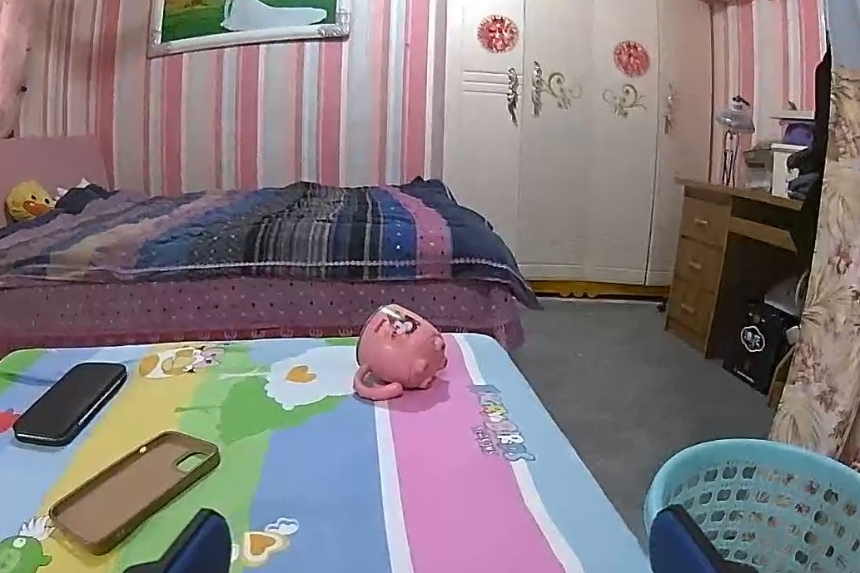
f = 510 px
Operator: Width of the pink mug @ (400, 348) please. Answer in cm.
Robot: That'd be about 9.0 cm.
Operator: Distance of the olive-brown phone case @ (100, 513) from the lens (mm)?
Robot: About 313 mm.
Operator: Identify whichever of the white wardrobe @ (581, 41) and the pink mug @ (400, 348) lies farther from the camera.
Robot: It's the white wardrobe.
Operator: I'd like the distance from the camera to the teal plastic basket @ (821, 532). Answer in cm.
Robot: 36.6 cm, roughly.
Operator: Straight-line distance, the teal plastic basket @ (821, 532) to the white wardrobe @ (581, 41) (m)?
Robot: My estimate is 2.676 m.
